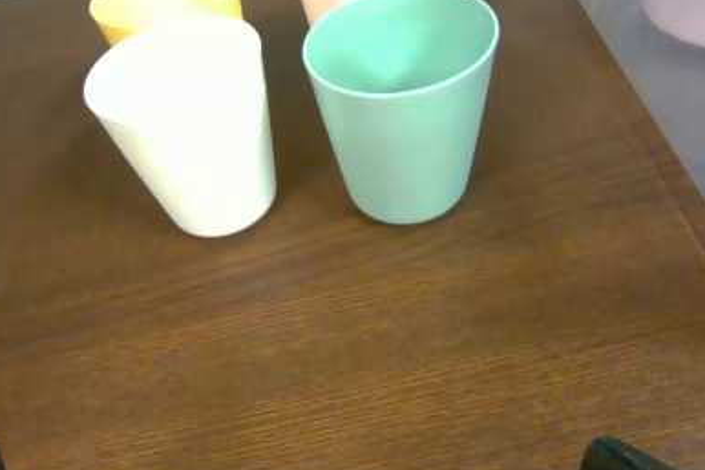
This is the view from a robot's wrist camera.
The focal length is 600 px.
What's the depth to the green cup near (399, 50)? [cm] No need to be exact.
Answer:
That's 27 cm.
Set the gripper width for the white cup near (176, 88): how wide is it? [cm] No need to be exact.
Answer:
I'd put it at 7 cm.
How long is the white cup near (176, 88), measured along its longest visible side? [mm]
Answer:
97 mm.
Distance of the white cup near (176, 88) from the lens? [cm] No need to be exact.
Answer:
The camera is 28 cm from the white cup near (176, 88).
